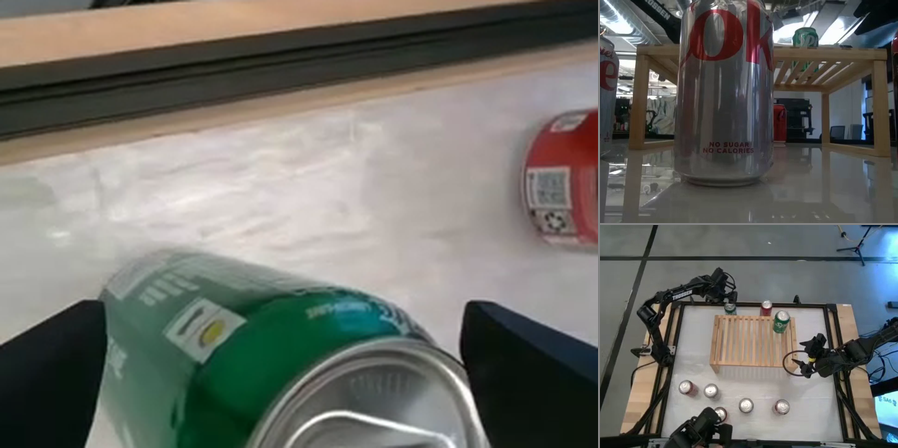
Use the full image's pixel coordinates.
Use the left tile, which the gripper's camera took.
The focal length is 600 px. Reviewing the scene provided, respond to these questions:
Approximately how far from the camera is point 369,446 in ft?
0.356

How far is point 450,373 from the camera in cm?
11.7

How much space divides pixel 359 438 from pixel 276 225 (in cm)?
12.8

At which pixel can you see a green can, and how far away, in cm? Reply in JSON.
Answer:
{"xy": [296, 397], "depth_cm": 10.1}

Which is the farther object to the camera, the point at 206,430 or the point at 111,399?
the point at 111,399

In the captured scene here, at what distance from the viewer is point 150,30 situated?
192 mm

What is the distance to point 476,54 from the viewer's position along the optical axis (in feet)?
0.837

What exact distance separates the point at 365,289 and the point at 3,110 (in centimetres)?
15.3

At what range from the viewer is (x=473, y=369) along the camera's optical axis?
10.4 centimetres

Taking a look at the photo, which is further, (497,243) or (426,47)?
(497,243)

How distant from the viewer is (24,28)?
0.174 metres

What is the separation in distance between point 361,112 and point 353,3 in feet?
0.137

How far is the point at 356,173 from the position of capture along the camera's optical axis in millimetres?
244

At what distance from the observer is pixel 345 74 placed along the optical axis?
0.230m

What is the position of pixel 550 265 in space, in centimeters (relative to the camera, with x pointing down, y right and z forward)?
(1.9, 11.6, 30.0)

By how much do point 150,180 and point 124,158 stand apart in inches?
0.47

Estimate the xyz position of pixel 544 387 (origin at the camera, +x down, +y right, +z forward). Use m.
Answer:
(0.022, 0.032, 0.085)

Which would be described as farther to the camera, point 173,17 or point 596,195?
point 596,195
